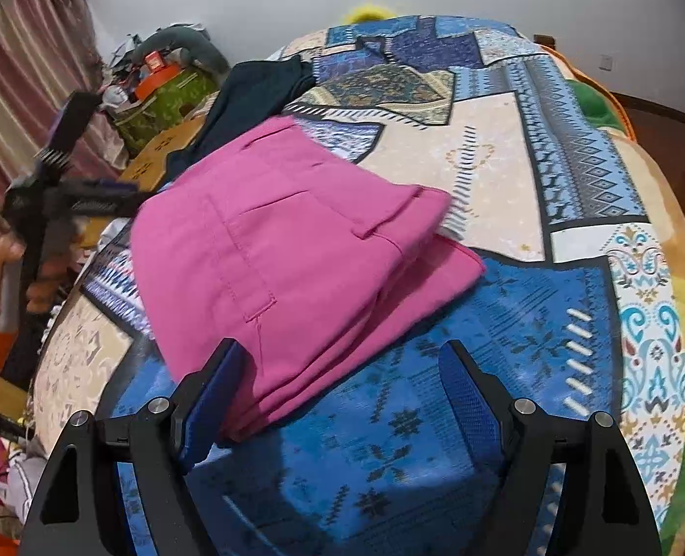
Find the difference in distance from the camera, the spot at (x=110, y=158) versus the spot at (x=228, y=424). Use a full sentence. The distance from the camera to the spot at (x=110, y=158) exceeds that to the spot at (x=228, y=424) by 122.9 centimeters.
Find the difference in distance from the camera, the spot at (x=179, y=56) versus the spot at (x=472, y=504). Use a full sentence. The distance from the camera to the spot at (x=179, y=56) exceeds that to the spot at (x=472, y=504) by 104.9 centimeters.
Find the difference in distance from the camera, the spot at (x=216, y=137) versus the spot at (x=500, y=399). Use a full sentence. The distance from the camera to the spot at (x=216, y=137) exceeds that to the spot at (x=500, y=399) by 37.5 centimeters.
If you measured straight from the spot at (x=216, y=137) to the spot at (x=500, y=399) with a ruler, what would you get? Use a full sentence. The distance of the spot at (x=216, y=137) from the spot at (x=500, y=399) is about 53.4 centimeters.
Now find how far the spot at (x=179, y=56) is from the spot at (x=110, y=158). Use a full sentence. Between the spot at (x=110, y=158) and the spot at (x=179, y=56), the distance is 73.9 centimeters.
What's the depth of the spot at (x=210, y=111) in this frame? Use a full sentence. Along the camera's viewing axis, the spot at (x=210, y=111) is 49.2 centimeters out.
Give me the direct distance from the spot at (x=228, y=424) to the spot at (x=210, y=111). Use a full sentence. The straight-line distance between the spot at (x=228, y=424) and the spot at (x=210, y=111) is 58.8 centimeters.
